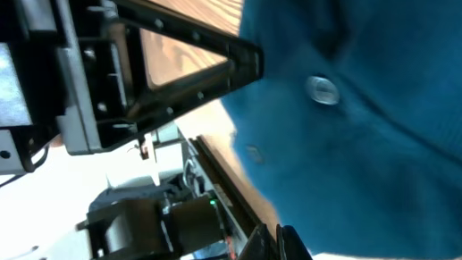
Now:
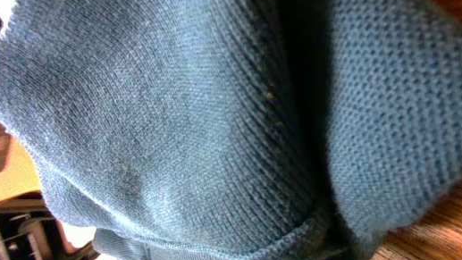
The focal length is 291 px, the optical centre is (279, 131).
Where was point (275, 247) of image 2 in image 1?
moved
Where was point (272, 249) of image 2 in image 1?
moved
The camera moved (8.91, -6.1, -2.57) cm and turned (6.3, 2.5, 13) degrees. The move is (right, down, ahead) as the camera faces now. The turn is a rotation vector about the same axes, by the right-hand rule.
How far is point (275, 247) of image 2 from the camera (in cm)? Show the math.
Same point in image 1: it moved, so can't triangulate
Depth ≈ 6.7 cm
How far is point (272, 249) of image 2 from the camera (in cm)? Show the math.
Same point in image 1: it moved, so can't triangulate
Depth ≈ 6.7 cm
